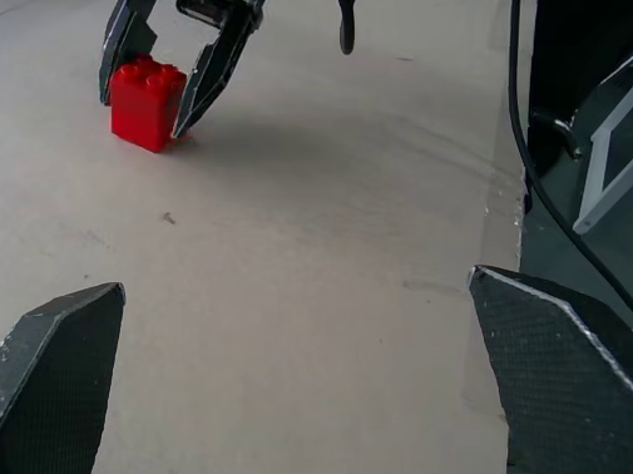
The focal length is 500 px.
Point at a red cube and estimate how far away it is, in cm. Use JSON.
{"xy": [147, 102], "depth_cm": 26.3}
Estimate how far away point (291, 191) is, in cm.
27.3
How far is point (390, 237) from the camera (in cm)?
26.2
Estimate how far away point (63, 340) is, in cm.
7.2
